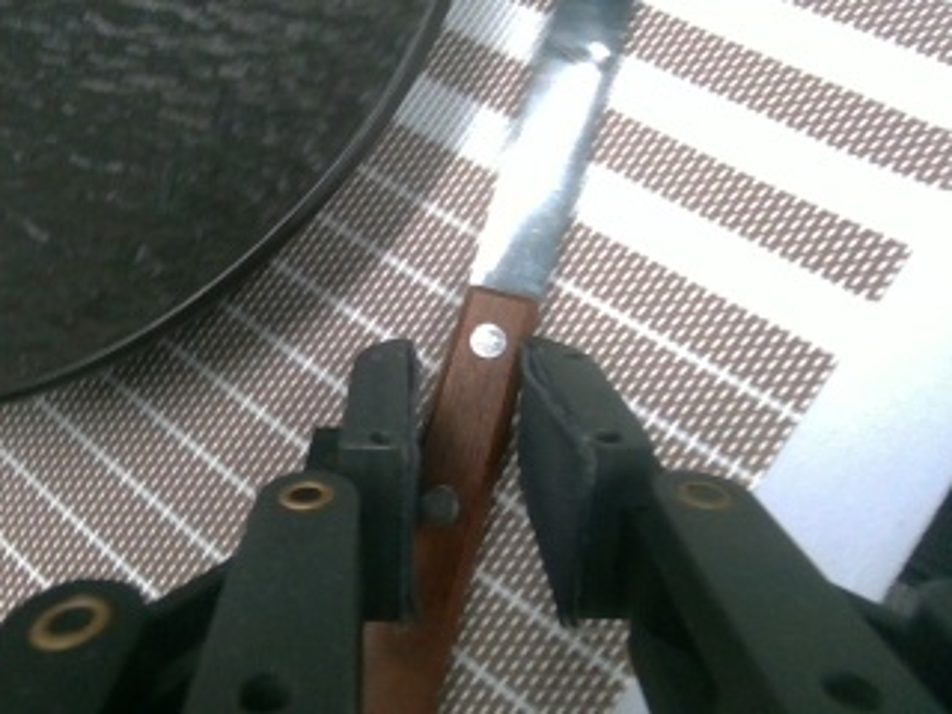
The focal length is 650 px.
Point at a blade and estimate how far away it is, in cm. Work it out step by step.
Pixel: (584, 43)
Edges: (516, 132), (588, 153)
Apparent span = √((588 − 516)² + (153 − 132)²) = 75 px
Actual span ≈ 1.4 cm
Distance = focal length × actual span ÷ apparent span = 650 × 1.4 ÷ 75 = 12.1 cm
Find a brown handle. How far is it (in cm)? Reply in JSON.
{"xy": [409, 650], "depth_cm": 9.2}
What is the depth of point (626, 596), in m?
0.07
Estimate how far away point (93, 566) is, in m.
0.12
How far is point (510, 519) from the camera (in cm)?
11.2
